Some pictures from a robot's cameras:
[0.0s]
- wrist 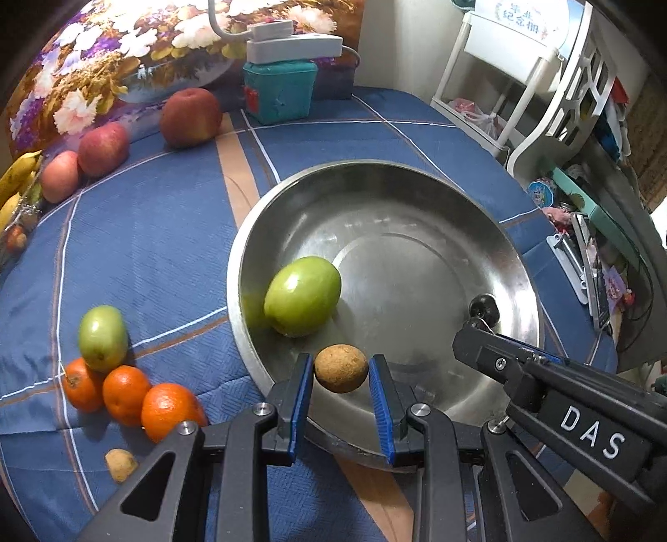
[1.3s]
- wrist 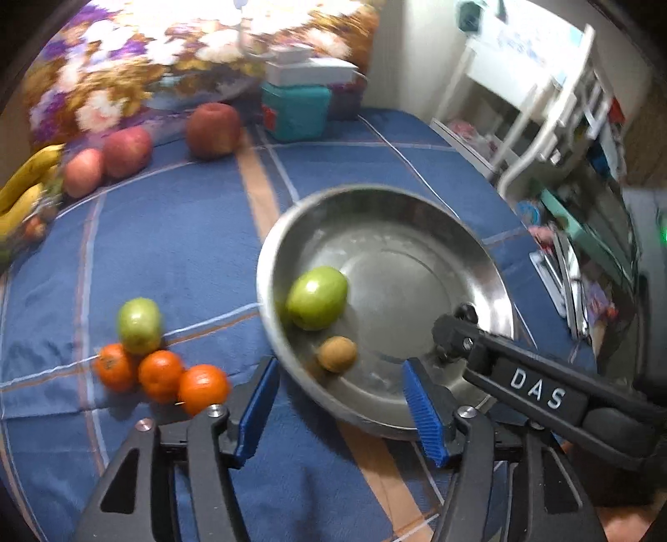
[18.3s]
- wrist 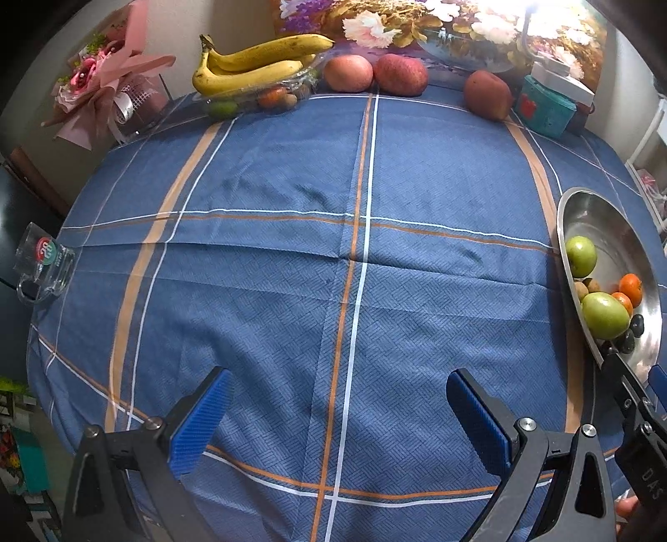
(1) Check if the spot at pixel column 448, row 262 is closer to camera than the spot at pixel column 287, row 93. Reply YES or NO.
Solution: YES
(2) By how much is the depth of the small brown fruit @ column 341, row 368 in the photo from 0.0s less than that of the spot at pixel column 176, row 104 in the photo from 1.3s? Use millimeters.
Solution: 124
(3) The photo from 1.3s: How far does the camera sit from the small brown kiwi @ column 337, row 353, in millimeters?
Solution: 168
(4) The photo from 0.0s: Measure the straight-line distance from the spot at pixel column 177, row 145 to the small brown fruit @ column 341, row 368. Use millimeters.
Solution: 290
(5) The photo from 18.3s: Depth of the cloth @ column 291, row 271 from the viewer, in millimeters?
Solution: 195
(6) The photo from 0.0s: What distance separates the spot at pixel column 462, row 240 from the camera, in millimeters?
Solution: 215
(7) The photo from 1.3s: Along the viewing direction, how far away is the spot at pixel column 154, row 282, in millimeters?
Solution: 178
